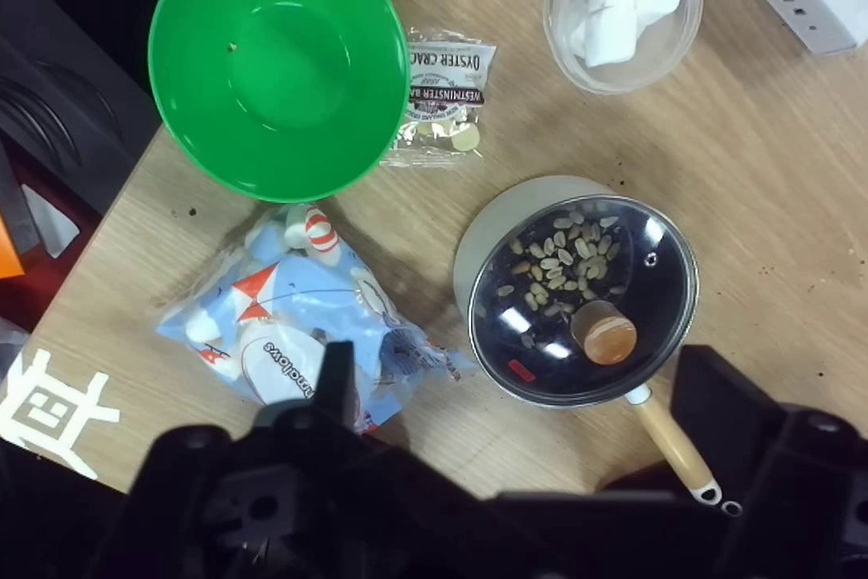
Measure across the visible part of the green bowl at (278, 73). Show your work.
Physical span ≈ 15.4 cm
Opposite edges: (156, 101), (407, 101)
Apparent span = 407 - 156 = 251 px
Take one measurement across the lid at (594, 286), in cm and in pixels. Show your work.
Physical span ≈ 16.9 cm
Opposite edges: (508, 390), (657, 212)
Apparent span = sqrt((657 - 508)^2 + (390 - 212)^2) = 232 px
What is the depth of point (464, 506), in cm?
8.5
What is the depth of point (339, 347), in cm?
15.1
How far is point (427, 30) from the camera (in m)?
0.421
